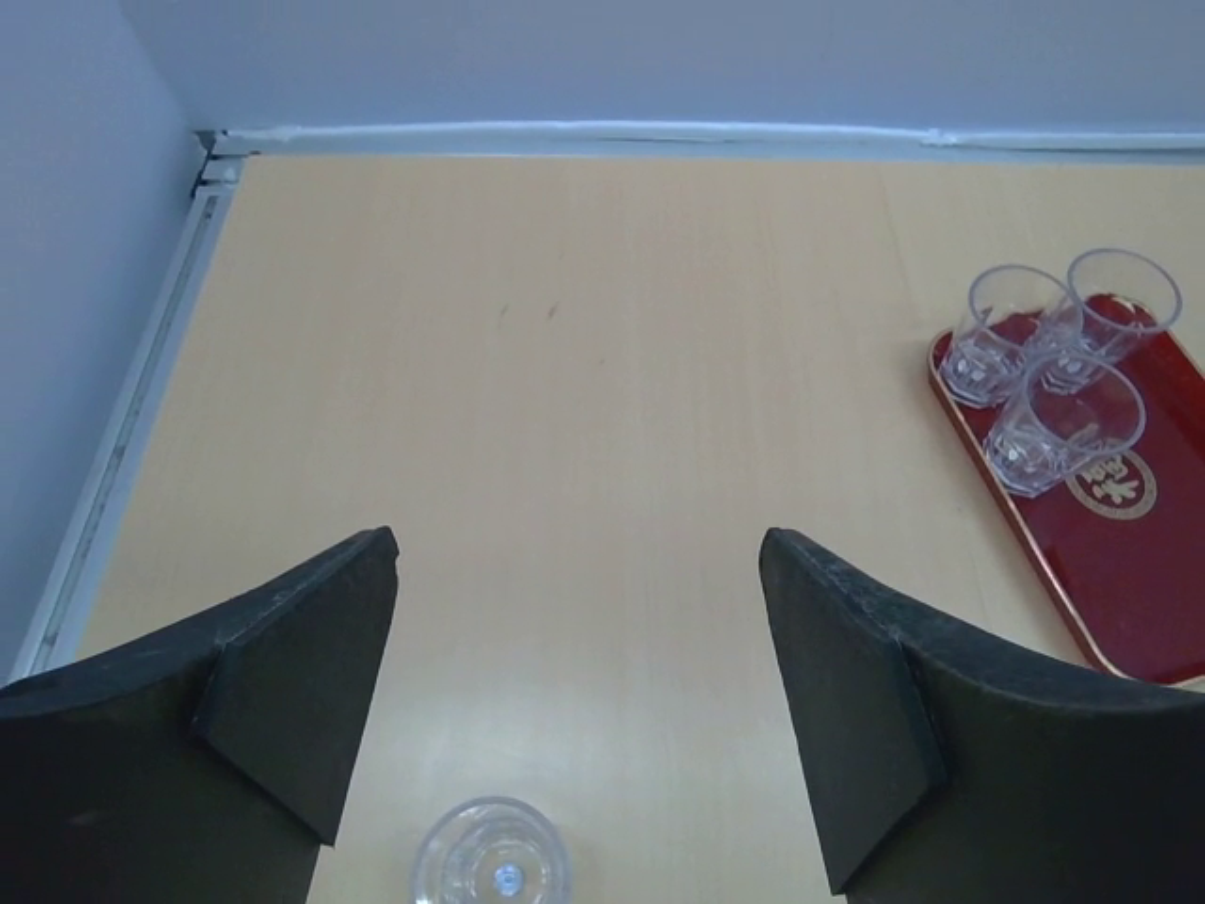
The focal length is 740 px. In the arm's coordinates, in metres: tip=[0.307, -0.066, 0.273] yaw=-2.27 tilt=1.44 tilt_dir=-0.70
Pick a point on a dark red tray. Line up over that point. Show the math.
Dark red tray: pixel (1115, 537)
Where the gripper would land: (595, 761)
Gap right in the image ≈ 0.303 m
Gap up in the image ≈ 0.120 m
Image right, in the arm's axes = (cos(yaw), sin(yaw)) = (cos(-2.27), sin(-2.27)) = (-0.644, -0.765)
Image up, in the arm's axes = (-sin(yaw), cos(yaw)) = (0.765, -0.644)
Move = gap right · image right + gap up · image up = 0.303 · (-0.644, -0.765) + 0.120 · (0.765, -0.644) = (-0.103, -0.309) m
Goal = tip + move = (0.307, -0.066) + (-0.103, -0.309) = (0.204, -0.375) m
Distance to move = √((-0.103)² + (-0.309)²) = 0.326 m
Already lined up (within 0.02 m)? 0.326 ≥ 0.02, so no
